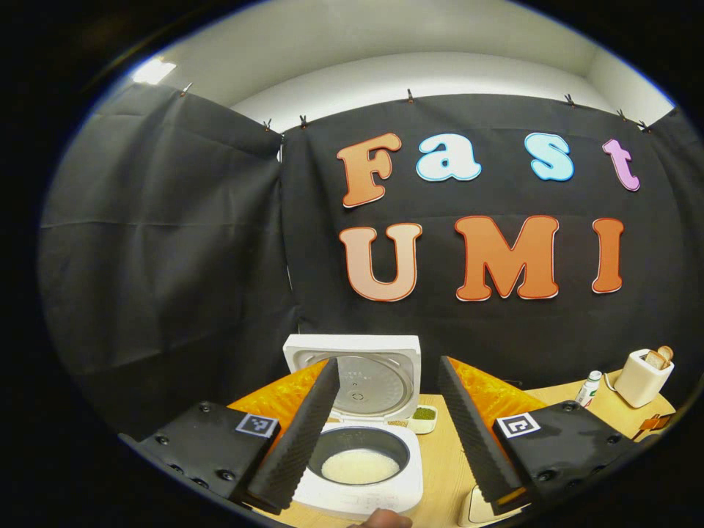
Pixel (x=383, y=345) — depth? Tell me briefly. -> Maybe 331 mm.
When you look at this picture and think about how far things are from the camera, which would you say is nearer, pixel (x=512, y=334) or pixel (x=384, y=320)? Answer in a sentence. -> Pixel (x=512, y=334) is nearer.
What's the camera depth reading for pixel (x=574, y=215)? Answer in a sentence. -> It's about 467 mm away.
What's the range from the camera to pixel (x=416, y=412)? Answer in a sentence. -> I'd estimate 572 mm.
Estimate the distance from the camera to pixel (x=403, y=204). Answer in a sentence. -> The depth is 802 mm.
Tell me the distance from the viewpoint to pixel (x=309, y=235). Tell me briefly. -> Approximately 1042 mm.
